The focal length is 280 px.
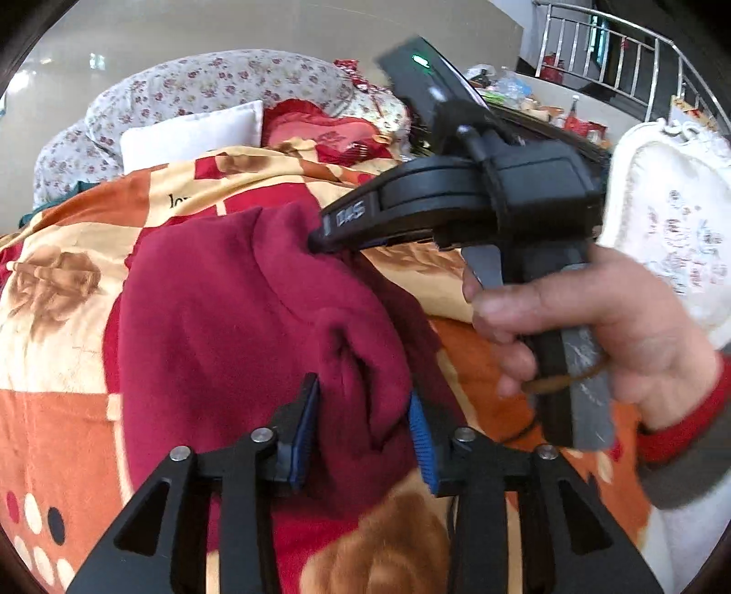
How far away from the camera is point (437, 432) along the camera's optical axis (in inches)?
3.43

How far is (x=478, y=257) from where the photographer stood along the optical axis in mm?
120

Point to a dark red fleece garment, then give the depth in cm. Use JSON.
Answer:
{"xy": [238, 320], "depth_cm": 13.7}

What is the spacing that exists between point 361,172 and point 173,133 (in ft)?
1.657

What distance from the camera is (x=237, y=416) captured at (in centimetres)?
11.4

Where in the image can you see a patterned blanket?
(55, 320)

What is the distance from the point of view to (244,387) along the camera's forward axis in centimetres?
12.2

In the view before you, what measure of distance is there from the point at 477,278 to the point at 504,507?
0.096 meters

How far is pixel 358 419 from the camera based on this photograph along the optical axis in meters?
0.119

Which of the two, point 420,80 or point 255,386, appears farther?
point 255,386

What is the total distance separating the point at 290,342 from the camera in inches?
5.49

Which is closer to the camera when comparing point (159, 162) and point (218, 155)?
point (218, 155)

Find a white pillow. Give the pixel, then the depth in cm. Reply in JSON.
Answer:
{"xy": [192, 133], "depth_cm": 50.3}

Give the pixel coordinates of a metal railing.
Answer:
[616,55]

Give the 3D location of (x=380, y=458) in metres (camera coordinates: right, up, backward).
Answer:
(0.008, -0.074, -0.123)

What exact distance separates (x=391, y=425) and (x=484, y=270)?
0.272 ft

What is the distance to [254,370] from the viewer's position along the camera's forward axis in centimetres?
12.7

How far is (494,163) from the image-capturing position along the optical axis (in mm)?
75

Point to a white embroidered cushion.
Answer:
(672, 228)

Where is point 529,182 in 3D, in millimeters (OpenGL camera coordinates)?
(51, 38, -69)

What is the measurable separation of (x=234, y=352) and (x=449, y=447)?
4.20 inches

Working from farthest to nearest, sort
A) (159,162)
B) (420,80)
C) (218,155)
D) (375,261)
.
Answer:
(159,162)
(218,155)
(375,261)
(420,80)

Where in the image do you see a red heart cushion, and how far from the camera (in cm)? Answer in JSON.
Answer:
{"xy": [329, 133], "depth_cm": 68.9}
